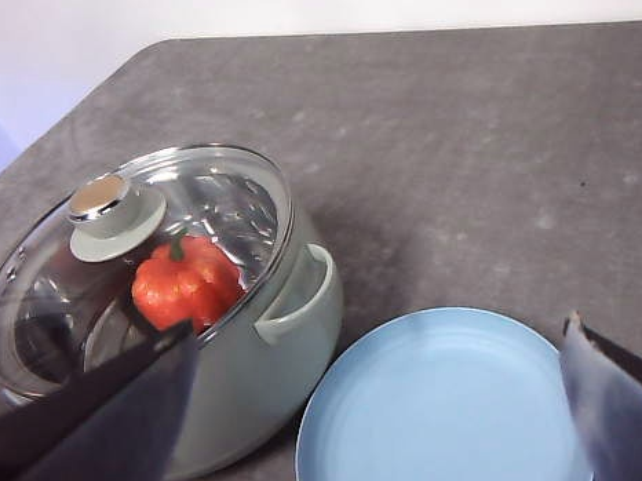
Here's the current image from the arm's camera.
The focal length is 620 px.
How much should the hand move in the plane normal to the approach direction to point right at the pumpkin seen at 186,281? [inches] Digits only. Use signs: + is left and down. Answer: 5.7, 5.7
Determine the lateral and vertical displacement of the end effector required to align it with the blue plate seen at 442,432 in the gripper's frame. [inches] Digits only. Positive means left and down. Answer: -1.7, 8.8
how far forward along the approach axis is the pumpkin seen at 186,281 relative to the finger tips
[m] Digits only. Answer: 0.305
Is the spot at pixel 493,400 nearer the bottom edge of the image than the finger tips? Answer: yes
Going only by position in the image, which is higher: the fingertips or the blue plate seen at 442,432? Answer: the fingertips
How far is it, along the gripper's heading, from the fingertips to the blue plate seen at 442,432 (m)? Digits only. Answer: 0.233
